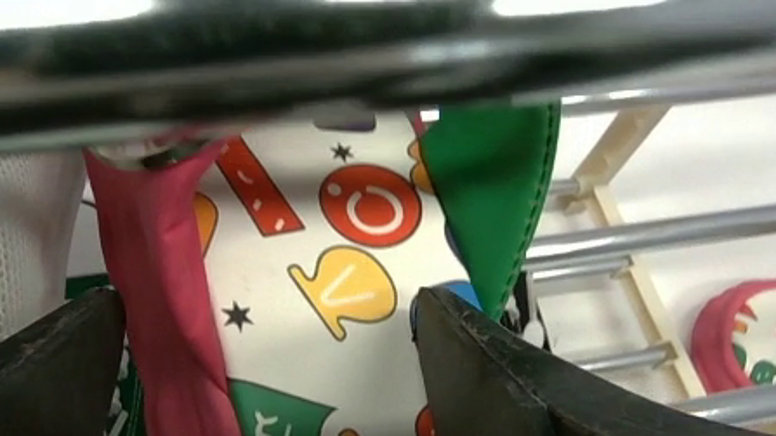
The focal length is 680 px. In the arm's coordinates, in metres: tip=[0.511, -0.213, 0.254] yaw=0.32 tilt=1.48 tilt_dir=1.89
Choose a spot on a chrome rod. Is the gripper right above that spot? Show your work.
Chrome rod: pixel (608, 242)
Where the gripper would land: (267, 304)
Gap right in the picture ≈ 0.109 m
Gap up in the picture ≈ 0.046 m
Picture right, in the arm's axes = (cos(yaw), sin(yaw)) = (cos(0.32), sin(0.32)) = (0.949, 0.315)
Picture up, in the arm's axes = (-sin(yaw), cos(yaw)) = (-0.315, 0.949)
Move = gap right * picture right + gap up * picture up = 0.109 * (0.949, 0.315) + 0.046 * (-0.315, 0.949) = (0.089, 0.078) m
New position = tip + move = (0.511, -0.213) + (0.089, 0.078) = (0.600, -0.135) m
Distance to move = sqrt(0.089^2 + 0.078^2) = 0.118 m
Lined up (within 0.02 m)? 0.118 >= 0.02, so no
